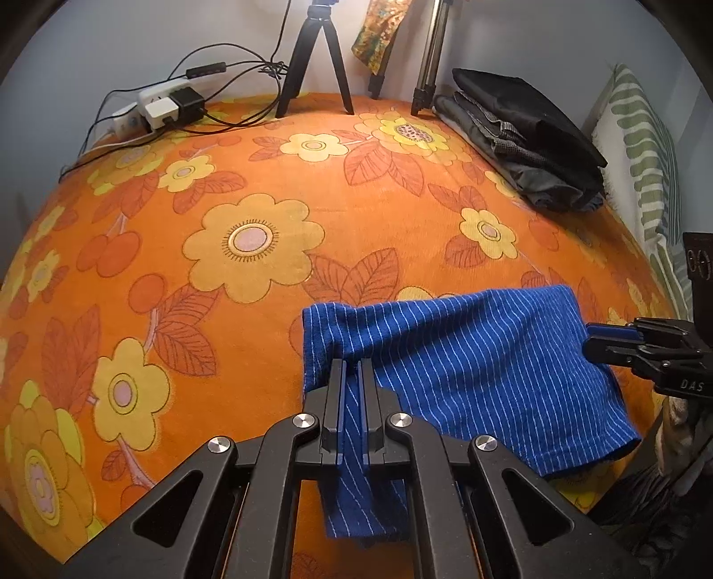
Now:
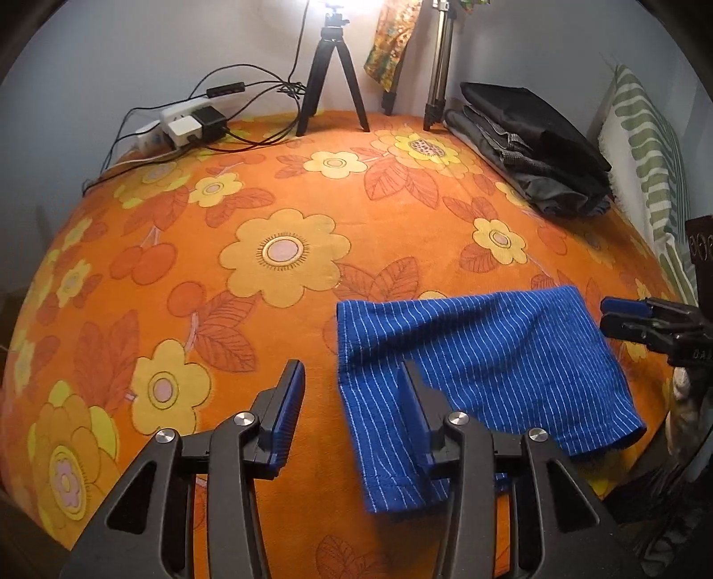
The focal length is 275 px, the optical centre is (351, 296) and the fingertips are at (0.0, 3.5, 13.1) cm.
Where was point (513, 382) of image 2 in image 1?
[500, 391]
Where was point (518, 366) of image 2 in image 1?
[507, 373]
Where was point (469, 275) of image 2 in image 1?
[455, 269]
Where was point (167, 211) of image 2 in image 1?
[136, 197]
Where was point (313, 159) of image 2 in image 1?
[290, 141]
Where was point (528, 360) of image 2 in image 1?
[518, 367]
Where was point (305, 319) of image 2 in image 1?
[270, 316]
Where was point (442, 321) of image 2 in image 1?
[422, 326]
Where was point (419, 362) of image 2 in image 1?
[391, 369]
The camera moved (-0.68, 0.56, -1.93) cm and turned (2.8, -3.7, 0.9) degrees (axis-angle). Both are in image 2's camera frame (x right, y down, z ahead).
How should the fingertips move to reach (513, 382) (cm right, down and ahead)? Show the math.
In image 1: (500, 391)
Lens distortion: large, but it has little effect on this depth
Without the rotation = (500, 391) rotated by (-2.8, 3.7, -0.9) degrees = (529, 408)
Shift in y = 408 - 382 = 26 px
Pixels from centre = 408 - 296 = 112 px
Depth = (focal length * move down - pixels from centre * move ahead) / shift = (275 * 0.56 - 112 * (-1.93)) / 26 = (154 - (-216.16)) / 26 = 370.16 / 26 = 14.2 cm
Right of the camera ~ 9.9 cm
Down from the camera ~ 5.3 cm
From the fingertips = (right, down, depth) - fingertips = (9.9, 5.3, 14.2) - (0.0, 3.5, 13.1) = (9.9, 1.8, 1.1) cm
Is that point where the fingertips would close? no
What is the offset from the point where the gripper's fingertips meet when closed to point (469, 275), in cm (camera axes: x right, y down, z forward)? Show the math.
In image 1: (455, 269)
Lens distortion: small
Without the rotation = (455, 269) rotated by (-2.8, 3.7, -0.9) degrees = (475, 280)
Shift in x = 475 - 469 = 6 px, too small to triangulate
Depth ~ 20.9 cm
Right of the camera ~ 9.6 cm
Down from the camera ~ -1.7 cm
From the fingertips = (right, down, depth) - fingertips = (9.6, -1.7, 20.9) - (0.0, 3.5, 13.1) = (9.6, -5.2, 7.8) cm
Is that point where the fingertips would close? no
